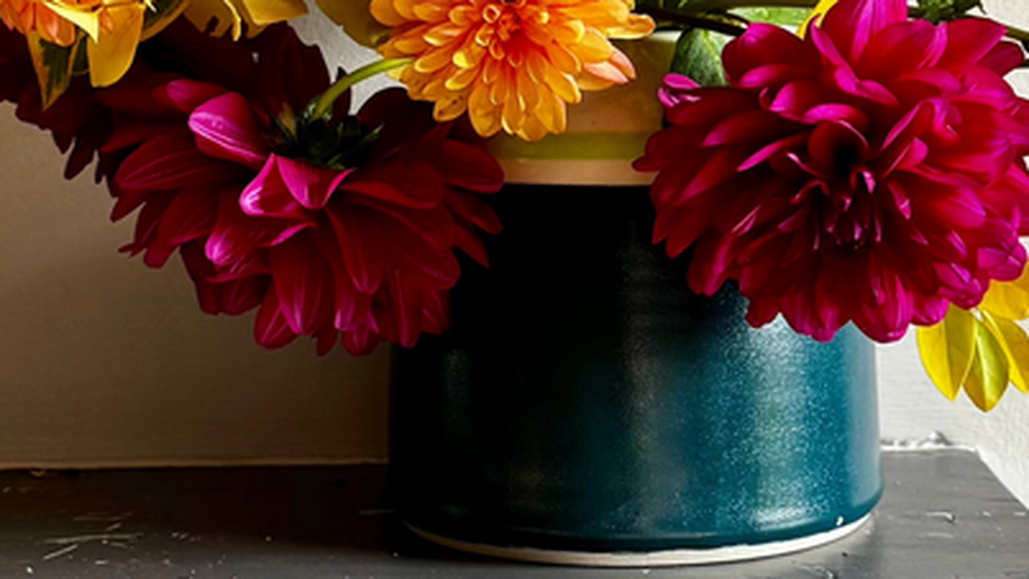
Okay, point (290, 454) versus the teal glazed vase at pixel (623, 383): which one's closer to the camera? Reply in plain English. Point (290, 454) and the teal glazed vase at pixel (623, 383) differ in depth, and the closer of them is the teal glazed vase at pixel (623, 383).
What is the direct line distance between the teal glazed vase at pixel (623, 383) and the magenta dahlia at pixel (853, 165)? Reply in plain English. Measured point to point, the teal glazed vase at pixel (623, 383) and the magenta dahlia at pixel (853, 165) are 11.9 centimetres apart.
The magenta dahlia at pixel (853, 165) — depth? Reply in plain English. Seen from the camera, the magenta dahlia at pixel (853, 165) lies at a depth of 68.8 centimetres.
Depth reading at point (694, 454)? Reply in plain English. Relative to the camera, point (694, 454) sits at a depth of 75.3 centimetres.
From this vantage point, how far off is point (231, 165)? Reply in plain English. The range from the camera to point (231, 165) is 72.9 centimetres.
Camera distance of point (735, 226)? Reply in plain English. The range from the camera to point (735, 226) is 69.4 centimetres.
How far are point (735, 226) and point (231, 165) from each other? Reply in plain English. The estimated distance from point (231, 165) to point (735, 226) is 15.7 centimetres.
